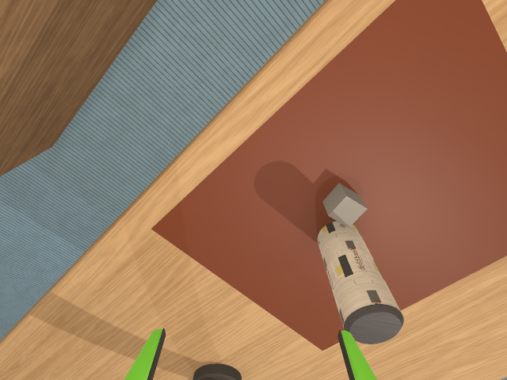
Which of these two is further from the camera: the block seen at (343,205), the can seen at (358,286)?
The block.
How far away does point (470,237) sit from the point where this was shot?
Approximately 372 mm.
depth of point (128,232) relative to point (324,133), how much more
Approximately 65 mm.
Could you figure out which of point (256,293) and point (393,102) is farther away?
Point (256,293).
